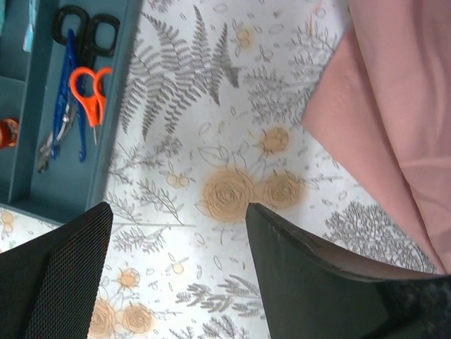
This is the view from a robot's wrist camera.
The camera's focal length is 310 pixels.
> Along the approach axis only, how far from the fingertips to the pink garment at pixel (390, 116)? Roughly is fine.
67 mm
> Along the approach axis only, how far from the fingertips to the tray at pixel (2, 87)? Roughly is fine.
156 mm
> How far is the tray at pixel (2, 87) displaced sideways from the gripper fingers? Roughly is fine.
left: 163 mm
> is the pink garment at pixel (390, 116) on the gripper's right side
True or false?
true
